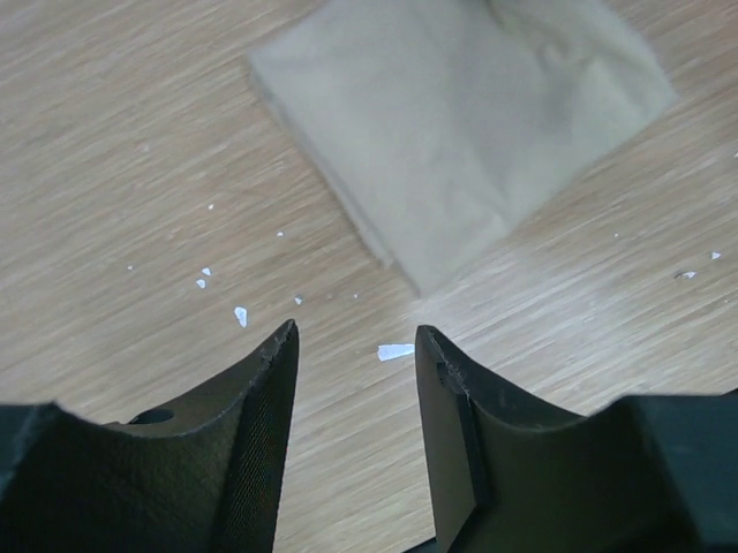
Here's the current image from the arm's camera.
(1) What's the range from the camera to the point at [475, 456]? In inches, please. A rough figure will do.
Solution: Close to 3 inches.
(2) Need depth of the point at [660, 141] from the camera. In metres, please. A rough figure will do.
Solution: 0.35 metres, roughly.
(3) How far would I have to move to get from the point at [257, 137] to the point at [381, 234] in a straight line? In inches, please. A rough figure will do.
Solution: Best guess: 5 inches.
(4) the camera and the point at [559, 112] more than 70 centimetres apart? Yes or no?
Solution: no
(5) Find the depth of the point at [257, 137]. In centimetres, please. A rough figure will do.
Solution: 36 centimetres or so.
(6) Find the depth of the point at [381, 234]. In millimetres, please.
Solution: The depth is 356 millimetres.
